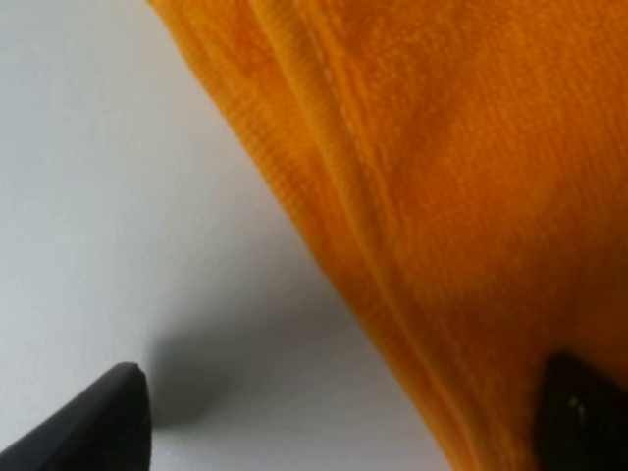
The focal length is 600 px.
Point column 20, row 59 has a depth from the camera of 10.7 cm.
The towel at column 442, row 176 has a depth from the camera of 10.5 cm.
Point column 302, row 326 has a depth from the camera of 11.5 cm.
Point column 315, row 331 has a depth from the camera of 11.5 cm.
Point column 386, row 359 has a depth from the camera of 11.4 cm.
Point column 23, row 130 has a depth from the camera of 10.9 cm.
